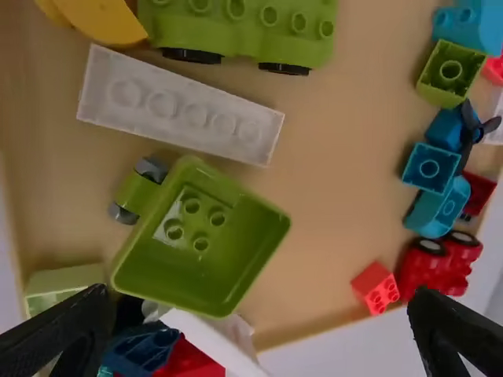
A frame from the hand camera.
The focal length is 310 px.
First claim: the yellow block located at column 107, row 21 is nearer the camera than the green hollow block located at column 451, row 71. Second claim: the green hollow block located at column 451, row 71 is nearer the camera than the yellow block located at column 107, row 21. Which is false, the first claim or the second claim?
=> the second claim
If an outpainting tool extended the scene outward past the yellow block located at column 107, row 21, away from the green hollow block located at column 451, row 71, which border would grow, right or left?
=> left
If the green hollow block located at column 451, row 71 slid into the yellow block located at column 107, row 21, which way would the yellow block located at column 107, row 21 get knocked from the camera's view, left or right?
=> left
